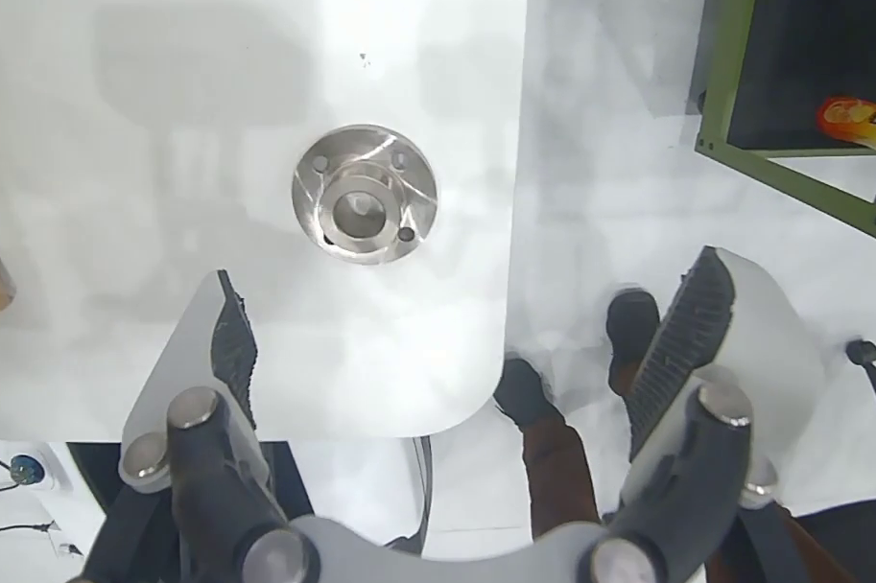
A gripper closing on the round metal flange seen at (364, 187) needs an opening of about 5 cm.
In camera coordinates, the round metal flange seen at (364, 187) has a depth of 17 cm.
